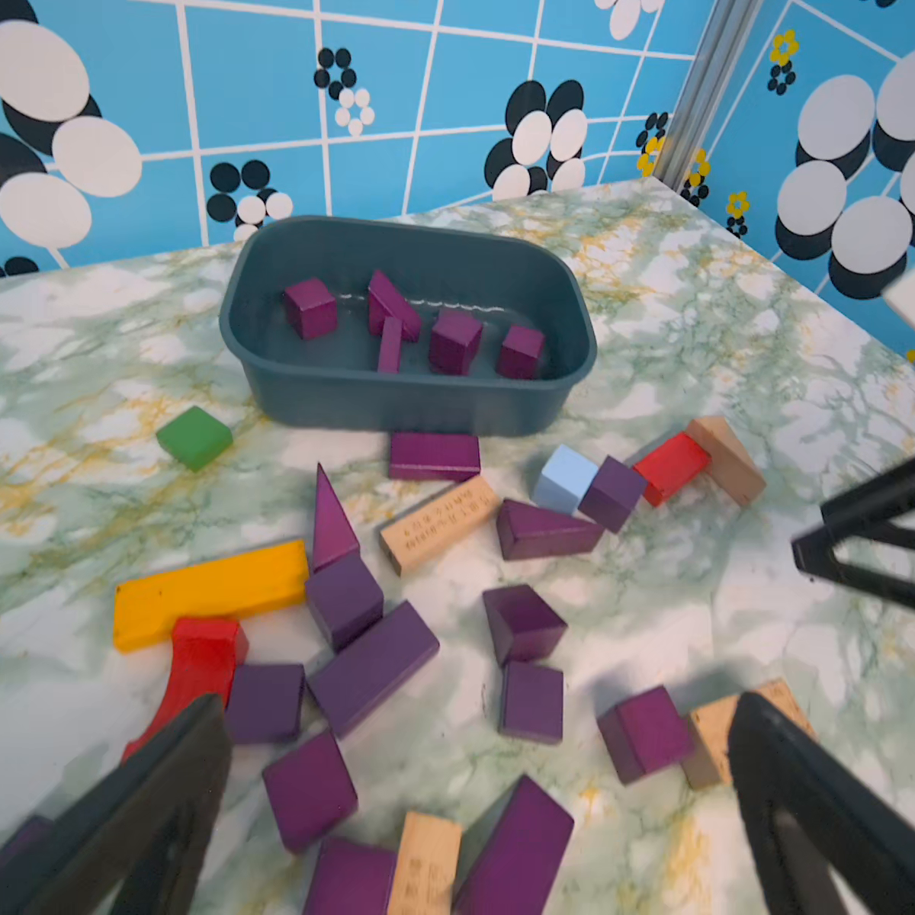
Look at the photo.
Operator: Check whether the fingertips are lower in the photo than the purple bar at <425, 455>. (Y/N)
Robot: Y
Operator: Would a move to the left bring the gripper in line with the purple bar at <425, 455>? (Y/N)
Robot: Y
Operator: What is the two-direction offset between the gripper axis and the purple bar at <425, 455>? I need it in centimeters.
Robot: left 2.8; down 8.0
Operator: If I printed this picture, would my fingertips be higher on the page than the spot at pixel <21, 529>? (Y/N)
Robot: N
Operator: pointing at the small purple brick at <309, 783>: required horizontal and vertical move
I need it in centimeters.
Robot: left 6.5; down 12.6
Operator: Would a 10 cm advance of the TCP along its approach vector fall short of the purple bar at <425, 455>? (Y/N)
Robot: Y
